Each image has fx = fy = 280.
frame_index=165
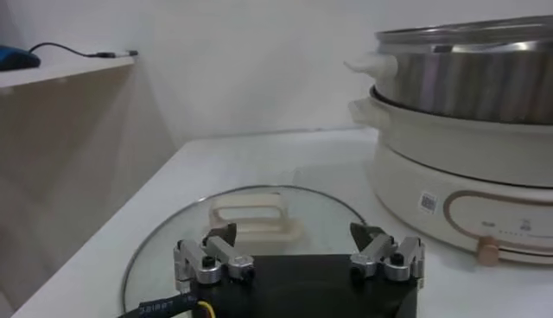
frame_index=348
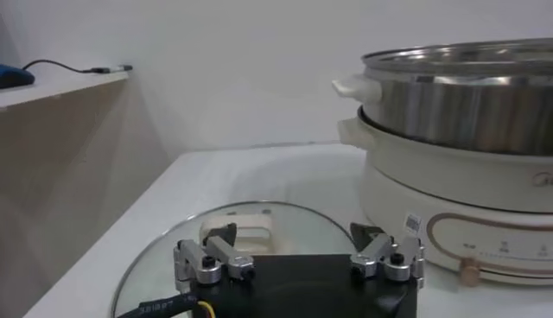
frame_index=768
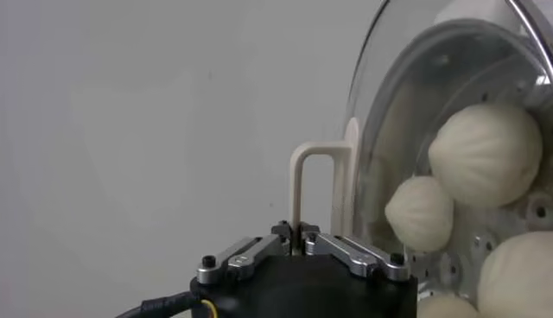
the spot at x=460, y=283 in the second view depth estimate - 0.294 m.
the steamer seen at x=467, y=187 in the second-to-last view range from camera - 0.263 m.
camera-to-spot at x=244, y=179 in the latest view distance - 0.535 m.
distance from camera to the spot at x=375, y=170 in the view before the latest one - 0.362 m.
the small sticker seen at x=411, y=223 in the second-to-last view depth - 0.315 m.
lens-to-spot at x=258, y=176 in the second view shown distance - 0.571 m.
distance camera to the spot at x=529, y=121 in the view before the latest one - 0.215 m.
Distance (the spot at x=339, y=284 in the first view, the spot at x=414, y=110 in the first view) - 0.209 m.
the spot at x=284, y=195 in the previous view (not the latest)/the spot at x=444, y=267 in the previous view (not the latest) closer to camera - The spot at x=444, y=267 in the previous view (not the latest).
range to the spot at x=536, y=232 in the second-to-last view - 0.248 m.
